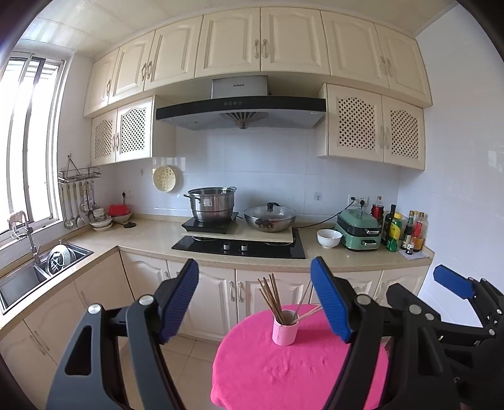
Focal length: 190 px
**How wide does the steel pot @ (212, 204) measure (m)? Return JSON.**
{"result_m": 0.266}

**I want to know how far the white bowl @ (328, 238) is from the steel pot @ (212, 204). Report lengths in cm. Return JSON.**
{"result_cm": 68.4}

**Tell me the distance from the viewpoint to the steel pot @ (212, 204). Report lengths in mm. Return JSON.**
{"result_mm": 1098}

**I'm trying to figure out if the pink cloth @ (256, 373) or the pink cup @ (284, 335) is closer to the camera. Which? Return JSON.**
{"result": "pink cloth"}

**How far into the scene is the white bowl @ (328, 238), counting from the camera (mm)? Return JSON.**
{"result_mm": 1030}

